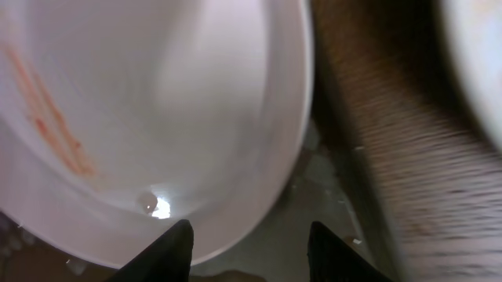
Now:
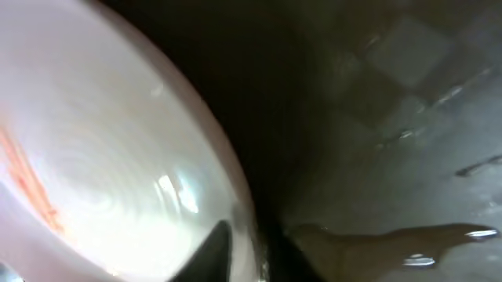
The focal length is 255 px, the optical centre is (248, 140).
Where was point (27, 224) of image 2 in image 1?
out of view
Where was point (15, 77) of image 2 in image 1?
out of view
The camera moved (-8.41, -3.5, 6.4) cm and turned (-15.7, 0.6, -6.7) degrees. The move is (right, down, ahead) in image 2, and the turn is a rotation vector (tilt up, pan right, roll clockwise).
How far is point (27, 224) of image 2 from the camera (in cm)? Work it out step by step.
Match in image 1: out of view, so can't triangulate
Estimated depth ≈ 16.2 cm
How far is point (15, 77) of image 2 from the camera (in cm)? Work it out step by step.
Match in image 1: out of view, so can't triangulate
Estimated depth ≈ 10.7 cm
